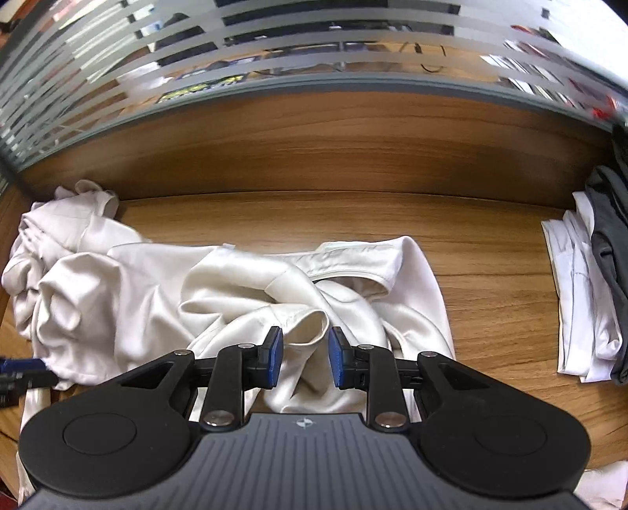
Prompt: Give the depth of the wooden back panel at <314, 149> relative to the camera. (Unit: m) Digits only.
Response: 0.285

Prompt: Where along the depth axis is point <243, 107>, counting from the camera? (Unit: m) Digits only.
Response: 0.252

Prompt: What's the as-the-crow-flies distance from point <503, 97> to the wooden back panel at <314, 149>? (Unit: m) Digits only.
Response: 0.197

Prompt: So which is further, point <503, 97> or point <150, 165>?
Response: point <150, 165>

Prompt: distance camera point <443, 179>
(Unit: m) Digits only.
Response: 0.283

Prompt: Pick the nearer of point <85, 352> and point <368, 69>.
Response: point <368, 69>

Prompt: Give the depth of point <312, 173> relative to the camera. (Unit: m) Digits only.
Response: 0.318

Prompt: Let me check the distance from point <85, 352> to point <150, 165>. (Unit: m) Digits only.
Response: 0.253

